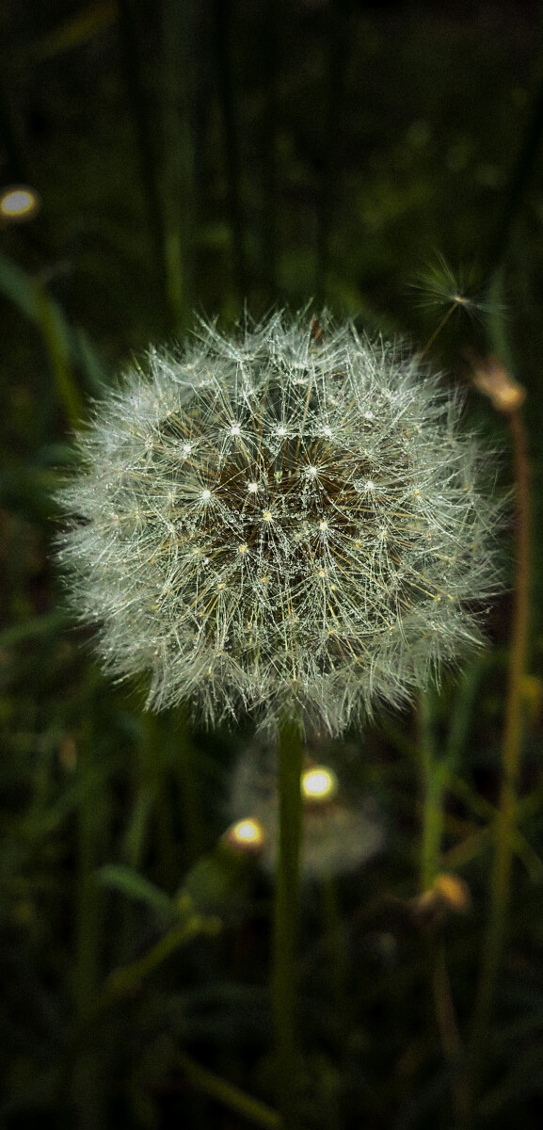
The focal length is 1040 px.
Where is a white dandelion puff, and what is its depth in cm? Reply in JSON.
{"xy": [281, 524], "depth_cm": 11.2}
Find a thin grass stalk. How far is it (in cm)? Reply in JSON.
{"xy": [509, 770], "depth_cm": 15.7}
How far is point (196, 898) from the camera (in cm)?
13.7
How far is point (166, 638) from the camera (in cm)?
11.4
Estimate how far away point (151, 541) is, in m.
0.117
